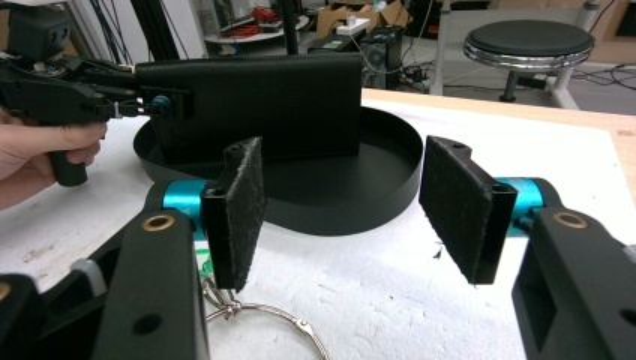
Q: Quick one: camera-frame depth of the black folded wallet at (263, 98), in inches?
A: 11.2 in
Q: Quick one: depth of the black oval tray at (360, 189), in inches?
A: 11.0 in
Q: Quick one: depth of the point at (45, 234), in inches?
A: 10.9 in
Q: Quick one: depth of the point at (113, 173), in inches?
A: 13.4 in
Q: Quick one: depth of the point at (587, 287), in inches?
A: 2.1 in
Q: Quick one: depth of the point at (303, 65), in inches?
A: 10.6 in
